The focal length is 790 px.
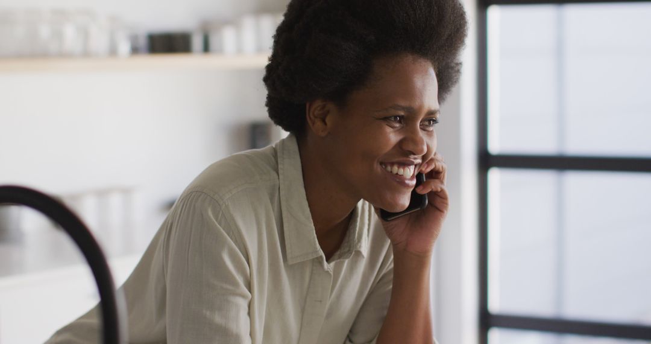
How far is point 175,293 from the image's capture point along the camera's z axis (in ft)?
3.50

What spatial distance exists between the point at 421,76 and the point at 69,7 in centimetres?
196

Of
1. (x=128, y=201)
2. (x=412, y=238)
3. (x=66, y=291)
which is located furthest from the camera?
(x=128, y=201)

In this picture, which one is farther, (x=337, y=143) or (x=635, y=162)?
(x=635, y=162)

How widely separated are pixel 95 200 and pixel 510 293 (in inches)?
69.1

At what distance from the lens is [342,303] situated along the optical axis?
1.30 meters

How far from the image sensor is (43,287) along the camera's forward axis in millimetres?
2318

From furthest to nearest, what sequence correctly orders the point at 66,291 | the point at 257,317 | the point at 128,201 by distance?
the point at 128,201 > the point at 66,291 > the point at 257,317

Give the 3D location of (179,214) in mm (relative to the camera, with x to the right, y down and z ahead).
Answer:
(-202, 59, 1098)

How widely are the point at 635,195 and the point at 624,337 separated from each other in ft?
1.87

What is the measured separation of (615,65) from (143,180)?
1890 millimetres

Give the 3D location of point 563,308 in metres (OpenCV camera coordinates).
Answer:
(1.00, 0.57, 3.32)

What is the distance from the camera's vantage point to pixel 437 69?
1.26m

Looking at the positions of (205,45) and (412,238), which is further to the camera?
(205,45)

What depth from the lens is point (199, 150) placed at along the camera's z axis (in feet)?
10.5

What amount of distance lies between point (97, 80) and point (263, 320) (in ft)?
6.38

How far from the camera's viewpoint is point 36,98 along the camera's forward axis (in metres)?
2.71

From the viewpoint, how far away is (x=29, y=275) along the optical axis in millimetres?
2277

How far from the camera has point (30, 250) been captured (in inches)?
98.4

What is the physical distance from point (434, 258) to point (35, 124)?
1.59 m

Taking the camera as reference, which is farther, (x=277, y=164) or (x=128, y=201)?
(x=128, y=201)

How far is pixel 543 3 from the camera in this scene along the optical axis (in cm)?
317

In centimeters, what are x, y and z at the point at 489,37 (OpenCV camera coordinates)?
(67, -55, 327)
